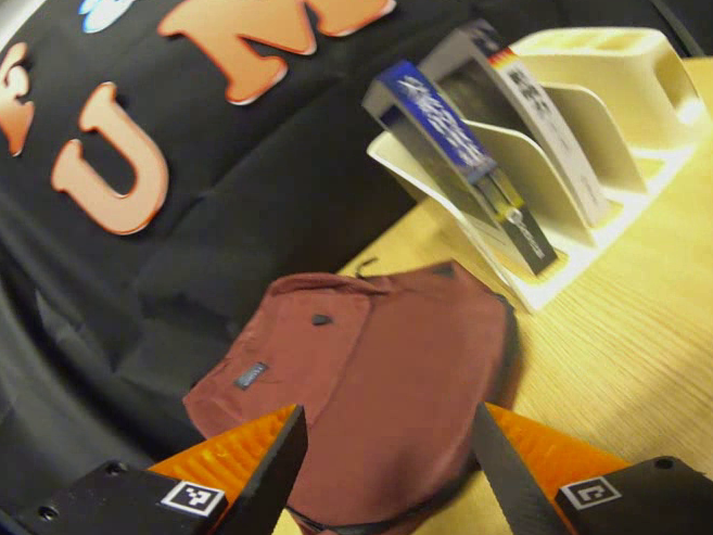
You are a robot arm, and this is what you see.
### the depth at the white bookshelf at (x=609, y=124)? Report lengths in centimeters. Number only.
20.7

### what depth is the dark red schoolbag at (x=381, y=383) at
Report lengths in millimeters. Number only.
268

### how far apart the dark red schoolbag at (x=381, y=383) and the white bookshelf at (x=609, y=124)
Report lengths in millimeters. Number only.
313

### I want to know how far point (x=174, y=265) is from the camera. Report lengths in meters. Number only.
0.661

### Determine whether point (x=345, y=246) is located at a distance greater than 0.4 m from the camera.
Yes.

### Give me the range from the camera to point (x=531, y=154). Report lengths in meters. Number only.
0.230

